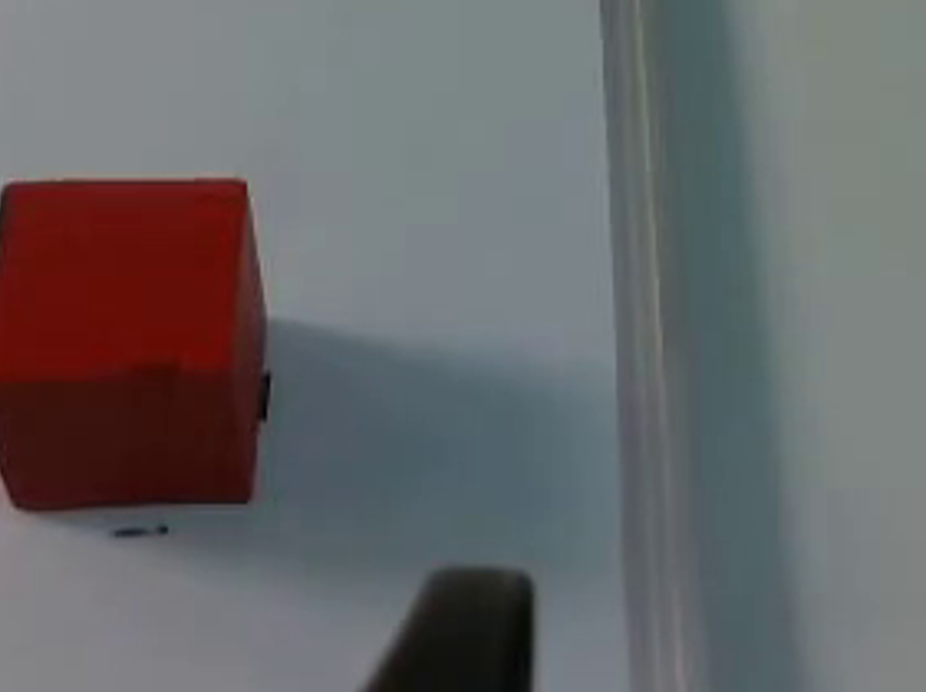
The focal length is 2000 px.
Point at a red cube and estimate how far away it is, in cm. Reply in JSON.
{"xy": [120, 337], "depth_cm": 38.6}
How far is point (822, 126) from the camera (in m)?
0.504
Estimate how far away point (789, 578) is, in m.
0.419
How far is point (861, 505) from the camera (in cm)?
43.1
